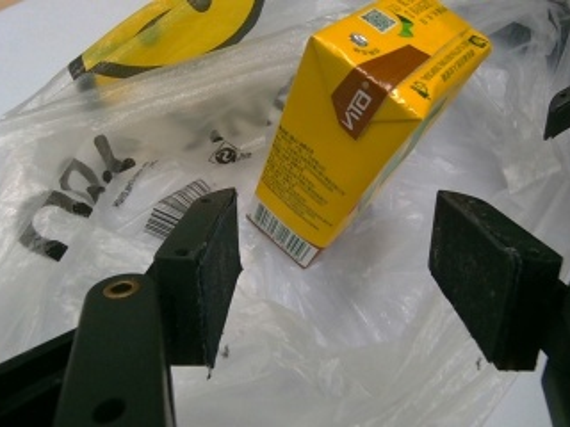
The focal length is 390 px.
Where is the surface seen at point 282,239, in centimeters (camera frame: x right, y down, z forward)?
(-0.1, 1.2, 18.4)

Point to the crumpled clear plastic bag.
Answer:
(82, 241)

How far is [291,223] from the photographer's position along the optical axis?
17.0cm

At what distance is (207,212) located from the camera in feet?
0.293

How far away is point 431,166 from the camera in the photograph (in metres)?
0.244

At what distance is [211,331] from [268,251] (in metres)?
0.114

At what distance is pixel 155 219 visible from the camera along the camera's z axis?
0.174 m

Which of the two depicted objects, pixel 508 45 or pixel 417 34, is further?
pixel 508 45

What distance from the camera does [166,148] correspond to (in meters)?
0.189

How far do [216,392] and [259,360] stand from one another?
21 mm

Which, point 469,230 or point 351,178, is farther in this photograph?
point 351,178

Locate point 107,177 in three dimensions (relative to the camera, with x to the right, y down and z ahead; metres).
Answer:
(-0.080, -0.017, 0.178)

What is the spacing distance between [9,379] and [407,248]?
185 mm

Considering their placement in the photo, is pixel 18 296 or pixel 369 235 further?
pixel 369 235

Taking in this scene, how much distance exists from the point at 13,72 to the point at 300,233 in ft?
0.589

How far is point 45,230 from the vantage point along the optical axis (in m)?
0.134

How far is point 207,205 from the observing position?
0.308 ft

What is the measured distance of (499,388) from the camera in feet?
0.597
